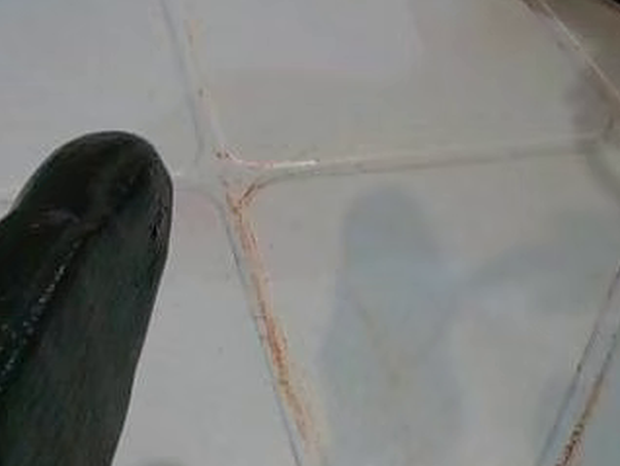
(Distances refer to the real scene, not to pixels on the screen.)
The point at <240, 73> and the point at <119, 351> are five inches apart.
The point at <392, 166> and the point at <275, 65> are two inches apart.
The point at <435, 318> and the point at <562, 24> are four inches apart.
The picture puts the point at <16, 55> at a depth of eight inches.
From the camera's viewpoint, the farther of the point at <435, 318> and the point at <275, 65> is the point at <275, 65>.
